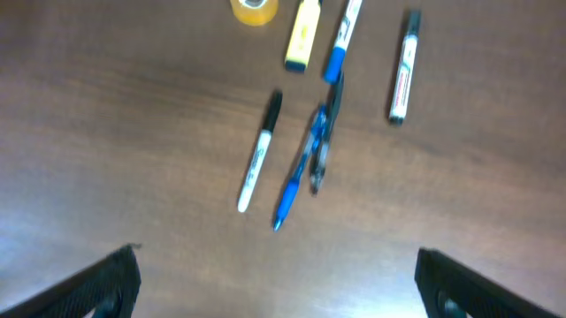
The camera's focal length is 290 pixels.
The left/right displacement of the white marker at column 263, row 140 relative to the tool tip is 2 centimetres left.
The distance from the fingertips to the blue pen at column 313, row 140 is 22 centimetres.
Along the gripper's pointing direction, the white marker at column 263, row 140 lies ahead of the fingertips by 22 centimetres.
